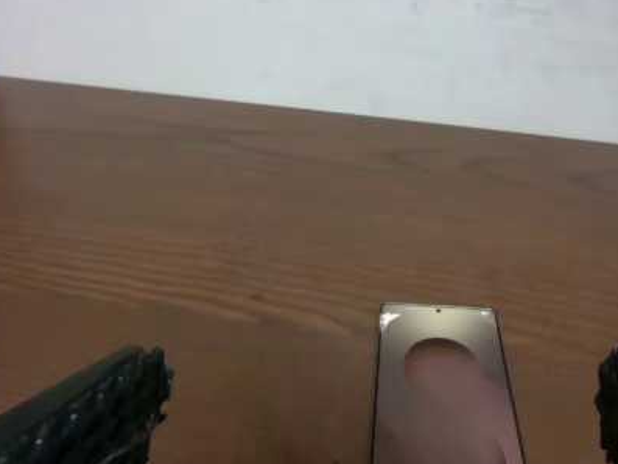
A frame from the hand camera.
- Hey, is the phone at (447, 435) within 0.5 metres of your fingertips right now?
1. Yes
2. No
- 1
